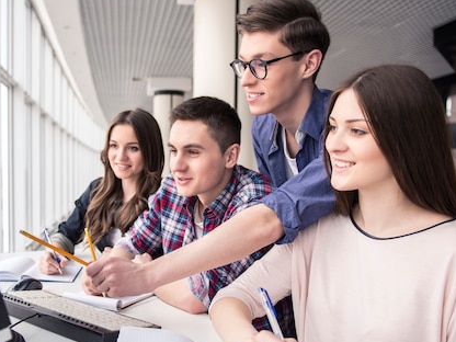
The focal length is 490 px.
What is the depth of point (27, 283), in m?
1.43
